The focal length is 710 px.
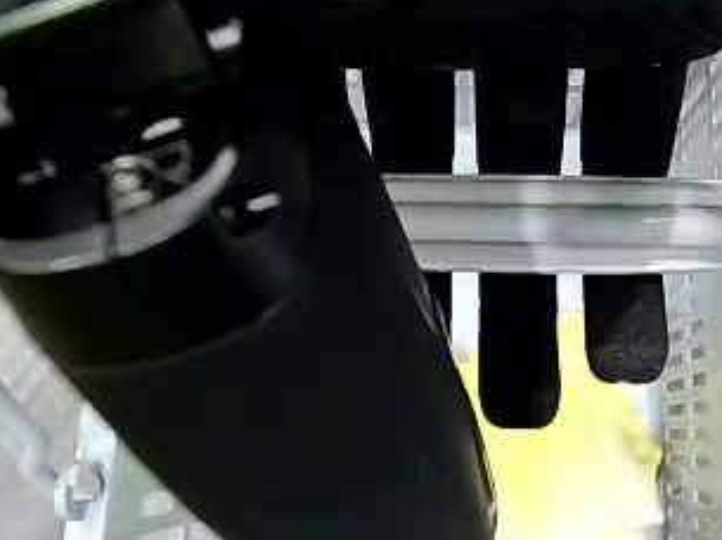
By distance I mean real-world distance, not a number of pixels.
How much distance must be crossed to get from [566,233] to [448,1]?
52 millimetres

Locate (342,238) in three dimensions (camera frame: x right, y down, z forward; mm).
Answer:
(-2, -3, 66)

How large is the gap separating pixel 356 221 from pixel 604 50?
0.109ft

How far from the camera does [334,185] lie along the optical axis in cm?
6.5

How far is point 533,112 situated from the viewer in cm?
10.1

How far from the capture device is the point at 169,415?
6.7 centimetres

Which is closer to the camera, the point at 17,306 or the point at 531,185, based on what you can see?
the point at 17,306

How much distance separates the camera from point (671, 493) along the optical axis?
34.2 cm

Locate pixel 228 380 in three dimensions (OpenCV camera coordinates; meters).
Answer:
(-0.011, 0.010, 0.065)

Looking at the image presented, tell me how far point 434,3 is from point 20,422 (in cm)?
16.4

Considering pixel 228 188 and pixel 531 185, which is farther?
pixel 531 185

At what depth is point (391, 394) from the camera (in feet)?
0.25

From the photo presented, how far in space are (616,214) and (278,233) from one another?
60mm

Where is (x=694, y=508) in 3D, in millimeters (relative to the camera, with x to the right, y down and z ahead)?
(153, 110, 306)

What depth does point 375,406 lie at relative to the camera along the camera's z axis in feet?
0.25

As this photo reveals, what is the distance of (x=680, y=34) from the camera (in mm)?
67

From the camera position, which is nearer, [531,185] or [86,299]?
[86,299]

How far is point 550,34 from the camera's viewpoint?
6.9 centimetres

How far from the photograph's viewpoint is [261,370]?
0.214 feet
